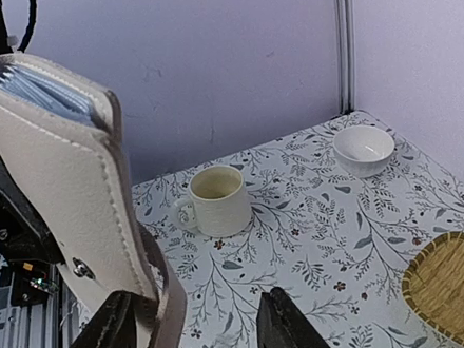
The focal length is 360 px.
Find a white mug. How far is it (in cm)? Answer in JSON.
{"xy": [214, 207], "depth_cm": 54.3}
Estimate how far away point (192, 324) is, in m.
0.442
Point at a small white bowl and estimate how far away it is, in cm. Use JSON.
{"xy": [364, 149], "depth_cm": 64.6}
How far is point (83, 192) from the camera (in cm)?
7.7
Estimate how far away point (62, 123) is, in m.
0.072
